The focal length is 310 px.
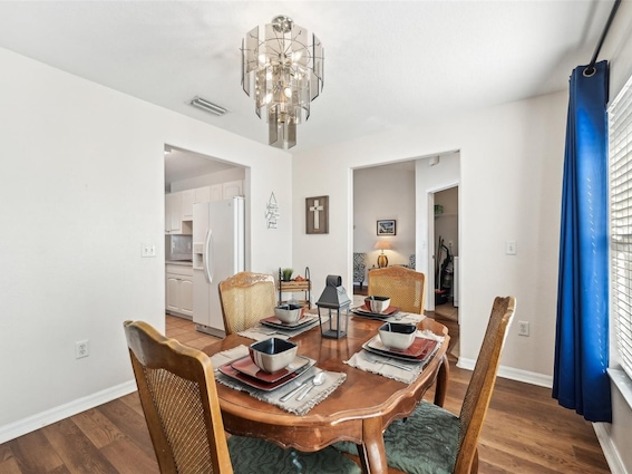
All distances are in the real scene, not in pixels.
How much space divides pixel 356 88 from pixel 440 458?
238 cm

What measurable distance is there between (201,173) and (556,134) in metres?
4.69

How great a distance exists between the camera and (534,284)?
2.60 metres

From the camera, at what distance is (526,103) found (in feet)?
8.59

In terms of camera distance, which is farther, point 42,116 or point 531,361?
point 531,361

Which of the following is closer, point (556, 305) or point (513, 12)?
point (513, 12)

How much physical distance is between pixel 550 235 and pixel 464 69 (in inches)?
59.1

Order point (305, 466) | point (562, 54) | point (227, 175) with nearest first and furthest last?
point (305, 466) < point (562, 54) < point (227, 175)

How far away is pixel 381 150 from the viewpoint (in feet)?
11.2

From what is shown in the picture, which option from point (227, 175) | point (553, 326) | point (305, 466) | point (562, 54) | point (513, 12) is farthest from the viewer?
point (227, 175)

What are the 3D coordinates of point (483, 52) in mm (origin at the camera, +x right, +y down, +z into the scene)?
(1070, -1179, 1976)

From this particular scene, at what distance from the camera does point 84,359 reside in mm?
2218

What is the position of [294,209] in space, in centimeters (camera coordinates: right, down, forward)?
(-29, -38, 413)

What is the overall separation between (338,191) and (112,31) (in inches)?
99.7

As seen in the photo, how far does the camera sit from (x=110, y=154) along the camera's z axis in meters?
2.38

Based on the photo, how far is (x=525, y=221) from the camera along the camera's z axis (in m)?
2.63

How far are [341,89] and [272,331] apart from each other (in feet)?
6.32

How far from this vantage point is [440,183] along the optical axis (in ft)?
15.8

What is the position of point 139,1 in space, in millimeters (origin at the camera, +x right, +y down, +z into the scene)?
(-889, -1186, 1538)

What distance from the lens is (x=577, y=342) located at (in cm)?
188

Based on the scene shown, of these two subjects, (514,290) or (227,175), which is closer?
(514,290)

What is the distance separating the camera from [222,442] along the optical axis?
651mm

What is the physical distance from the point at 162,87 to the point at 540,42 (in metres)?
2.61
